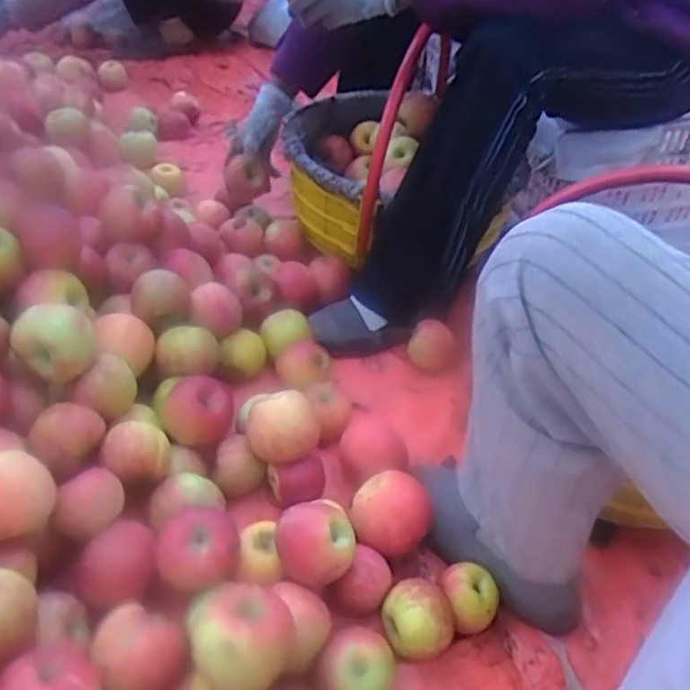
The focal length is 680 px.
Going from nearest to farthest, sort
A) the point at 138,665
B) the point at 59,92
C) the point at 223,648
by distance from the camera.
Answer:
the point at 223,648
the point at 138,665
the point at 59,92

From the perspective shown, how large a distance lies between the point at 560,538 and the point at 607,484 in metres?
0.074

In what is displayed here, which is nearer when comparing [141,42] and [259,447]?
[259,447]

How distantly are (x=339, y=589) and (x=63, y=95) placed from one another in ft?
3.796

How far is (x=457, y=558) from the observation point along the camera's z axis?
75.6cm

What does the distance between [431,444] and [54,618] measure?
1.528 ft

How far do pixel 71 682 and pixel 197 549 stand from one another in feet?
0.480

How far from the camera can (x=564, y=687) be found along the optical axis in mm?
676

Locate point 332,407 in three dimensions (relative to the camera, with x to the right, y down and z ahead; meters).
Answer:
(-0.016, 0.080, 0.880)

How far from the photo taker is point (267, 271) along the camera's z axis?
3.537ft

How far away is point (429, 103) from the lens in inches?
49.14

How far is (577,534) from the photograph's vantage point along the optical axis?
588 mm

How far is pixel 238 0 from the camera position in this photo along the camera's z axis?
194.7cm

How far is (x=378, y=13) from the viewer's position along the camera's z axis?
0.863 meters

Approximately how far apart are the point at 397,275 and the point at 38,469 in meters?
0.548

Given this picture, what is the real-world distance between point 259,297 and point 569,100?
505 millimetres

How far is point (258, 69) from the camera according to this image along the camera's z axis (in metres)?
1.918

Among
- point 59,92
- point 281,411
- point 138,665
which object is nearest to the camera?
point 138,665

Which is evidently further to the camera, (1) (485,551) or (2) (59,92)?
(2) (59,92)

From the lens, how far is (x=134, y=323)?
2.675ft

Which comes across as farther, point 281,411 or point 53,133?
point 53,133

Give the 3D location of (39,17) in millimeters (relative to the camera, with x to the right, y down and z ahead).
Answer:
(-778, -833, 1740)

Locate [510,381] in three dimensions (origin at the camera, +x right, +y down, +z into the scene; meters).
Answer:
(0.114, 0.026, 0.474)
